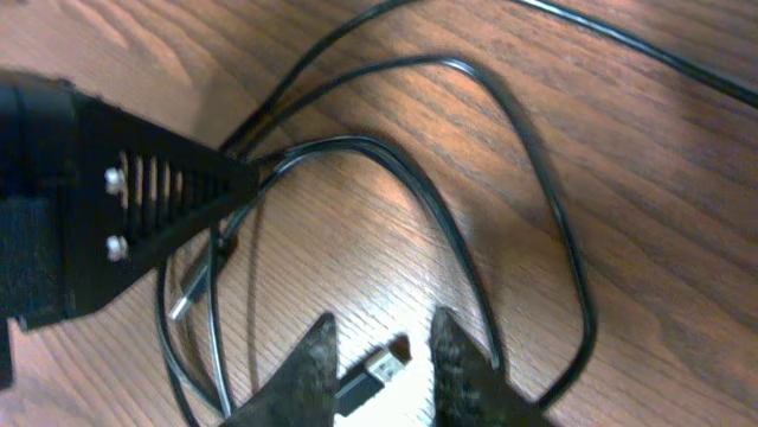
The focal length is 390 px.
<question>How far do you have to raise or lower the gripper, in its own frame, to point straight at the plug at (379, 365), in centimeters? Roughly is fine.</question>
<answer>down 5 centimeters</answer>
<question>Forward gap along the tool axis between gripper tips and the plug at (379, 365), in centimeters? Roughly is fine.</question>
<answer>approx. 5 centimeters</answer>
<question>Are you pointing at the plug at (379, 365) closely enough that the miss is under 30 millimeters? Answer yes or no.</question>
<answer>no</answer>
